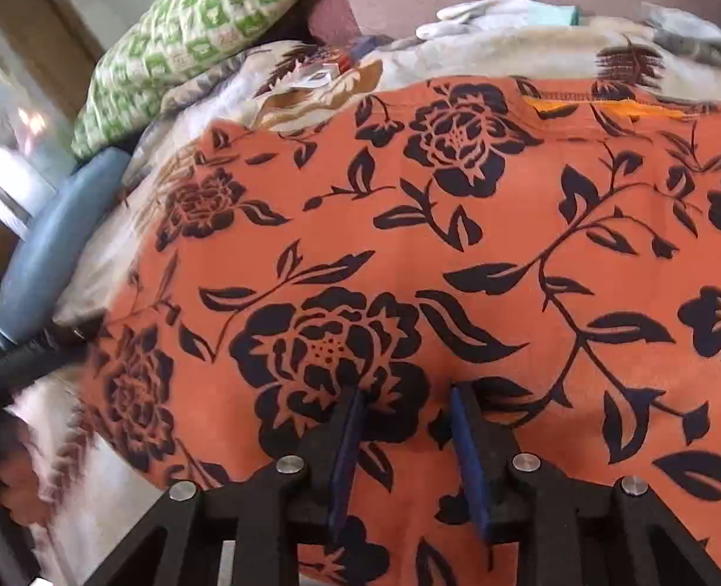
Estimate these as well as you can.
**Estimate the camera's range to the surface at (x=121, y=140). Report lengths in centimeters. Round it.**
48 centimetres

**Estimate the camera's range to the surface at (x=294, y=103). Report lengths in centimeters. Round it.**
34 centimetres

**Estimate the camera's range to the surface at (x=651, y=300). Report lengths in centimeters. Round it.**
10 centimetres

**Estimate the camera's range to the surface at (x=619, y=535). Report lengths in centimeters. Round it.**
5 centimetres

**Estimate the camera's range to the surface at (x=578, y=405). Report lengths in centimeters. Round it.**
9 centimetres

